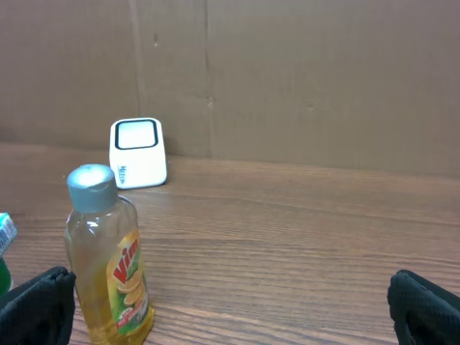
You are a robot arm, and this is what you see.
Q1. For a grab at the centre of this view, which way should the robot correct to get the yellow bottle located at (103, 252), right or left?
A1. left

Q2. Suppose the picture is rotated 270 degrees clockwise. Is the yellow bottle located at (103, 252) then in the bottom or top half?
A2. bottom

